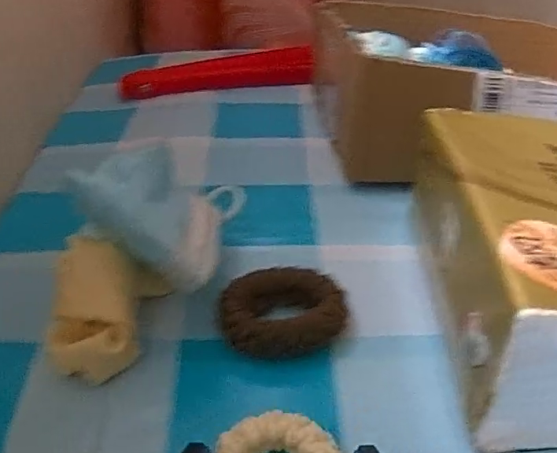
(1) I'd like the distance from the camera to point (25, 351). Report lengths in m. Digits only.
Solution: 0.204
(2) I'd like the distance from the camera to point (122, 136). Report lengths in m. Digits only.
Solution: 0.357
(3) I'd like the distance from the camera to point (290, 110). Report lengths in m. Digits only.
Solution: 0.387
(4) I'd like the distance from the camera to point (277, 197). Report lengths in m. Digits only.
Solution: 0.292
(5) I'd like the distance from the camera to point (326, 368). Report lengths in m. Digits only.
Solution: 0.198
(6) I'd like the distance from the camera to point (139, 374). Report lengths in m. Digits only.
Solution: 0.195
